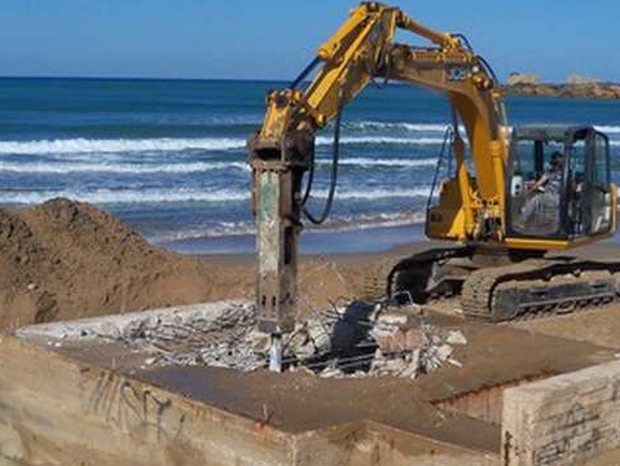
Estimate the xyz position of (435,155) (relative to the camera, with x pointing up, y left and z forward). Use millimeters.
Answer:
(2727, -4457, 41150)

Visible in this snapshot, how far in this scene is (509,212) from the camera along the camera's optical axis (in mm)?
13906

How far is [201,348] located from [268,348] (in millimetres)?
637

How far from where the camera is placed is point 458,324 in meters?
11.3

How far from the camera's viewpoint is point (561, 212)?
13781mm

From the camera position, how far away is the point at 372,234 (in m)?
23.4

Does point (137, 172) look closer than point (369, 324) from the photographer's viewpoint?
No

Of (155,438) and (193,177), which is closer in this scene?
(155,438)

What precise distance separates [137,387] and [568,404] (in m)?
3.29

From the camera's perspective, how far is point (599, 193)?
14504mm

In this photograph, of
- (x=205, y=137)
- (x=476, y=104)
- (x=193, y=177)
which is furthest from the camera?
(x=205, y=137)

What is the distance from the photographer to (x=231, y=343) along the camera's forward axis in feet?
33.7

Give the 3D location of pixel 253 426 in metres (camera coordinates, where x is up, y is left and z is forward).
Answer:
(-1.33, 0.39, 7.89)

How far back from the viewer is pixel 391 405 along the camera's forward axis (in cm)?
853

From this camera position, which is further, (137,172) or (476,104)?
(137,172)

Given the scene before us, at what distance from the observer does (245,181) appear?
3166 cm

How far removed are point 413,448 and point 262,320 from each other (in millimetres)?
1748

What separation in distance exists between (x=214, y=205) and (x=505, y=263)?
13544 millimetres

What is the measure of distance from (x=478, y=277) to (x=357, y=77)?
3.71m

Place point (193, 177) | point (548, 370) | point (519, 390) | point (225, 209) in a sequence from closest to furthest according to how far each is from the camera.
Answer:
point (519, 390), point (548, 370), point (225, 209), point (193, 177)

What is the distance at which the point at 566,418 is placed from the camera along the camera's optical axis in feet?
25.2

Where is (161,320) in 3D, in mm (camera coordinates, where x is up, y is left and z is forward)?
(-847, 1442, 11120)

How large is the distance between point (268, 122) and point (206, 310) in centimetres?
306
